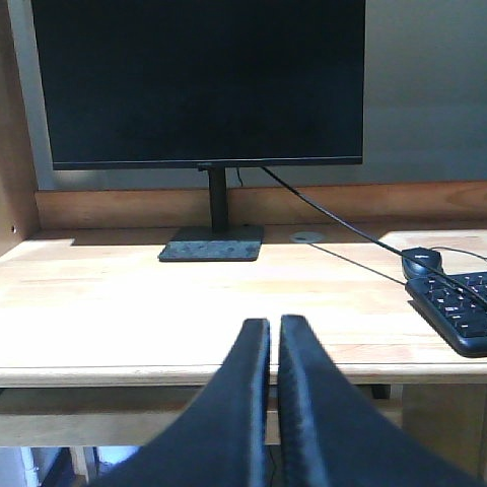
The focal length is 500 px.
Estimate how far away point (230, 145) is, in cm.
86.7
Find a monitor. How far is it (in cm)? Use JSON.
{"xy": [197, 82], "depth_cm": 83.2}
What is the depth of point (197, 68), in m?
0.825
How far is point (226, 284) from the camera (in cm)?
76.8
